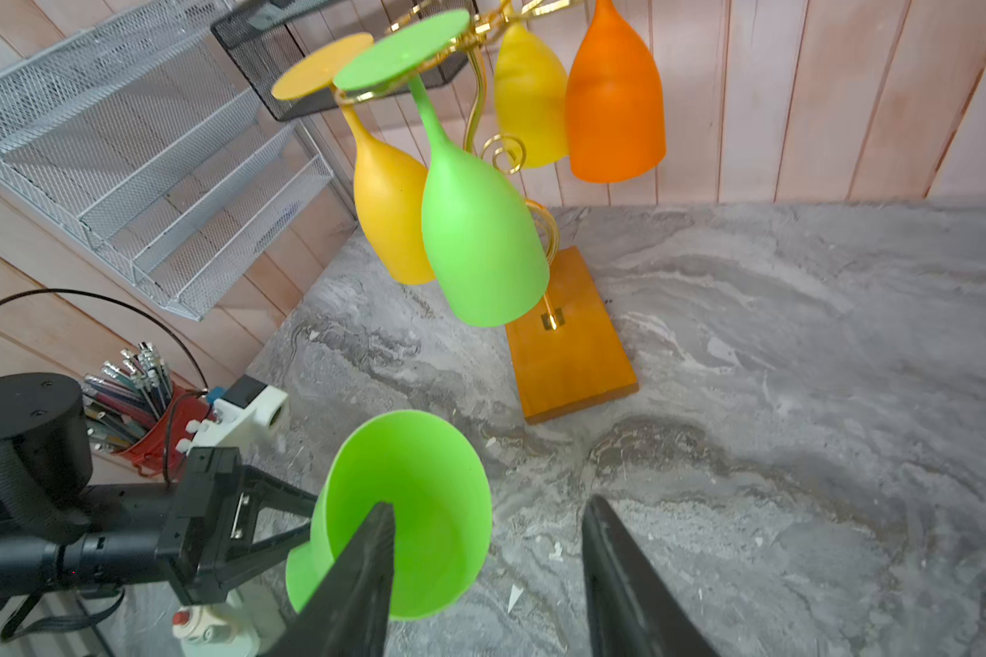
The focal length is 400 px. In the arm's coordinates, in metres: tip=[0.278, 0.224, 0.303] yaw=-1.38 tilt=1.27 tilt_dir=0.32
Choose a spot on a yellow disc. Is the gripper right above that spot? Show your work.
Yellow disc: at (312, 73)
Where the gripper would land: (639, 656)
Gap right in the image ≈ -0.105 m
Gap up in the image ≈ 0.258 m
Image right, in the arm's axes = (cos(yaw), sin(yaw)) = (cos(-1.38), sin(-1.38)) = (0.190, -0.982)
Image up, in the arm's axes = (-sin(yaw), cos(yaw)) = (0.982, 0.190)
Move = gap right × image right + gap up × image up = -0.105 × (0.190, -0.982) + 0.258 × (0.982, 0.190) = (0.233, 0.152) m
Goal = tip + move = (0.278, 0.224) + (0.233, 0.152) = (0.511, 0.376) m
Length of the move = √(0.233² + 0.152²) = 0.278 m
Lined up (within 0.02 m)? 0.278 ≥ 0.02, so no
